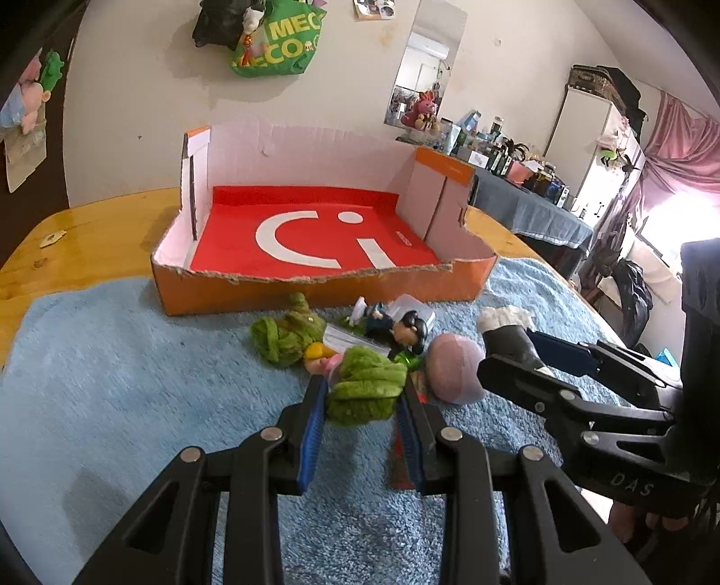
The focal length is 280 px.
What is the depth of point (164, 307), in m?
0.16
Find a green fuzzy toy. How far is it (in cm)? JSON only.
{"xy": [281, 342], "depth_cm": 15.2}
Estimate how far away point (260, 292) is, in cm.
16.3
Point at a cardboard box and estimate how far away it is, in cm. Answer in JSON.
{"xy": [356, 214], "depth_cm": 35.2}
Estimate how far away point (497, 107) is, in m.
1.18
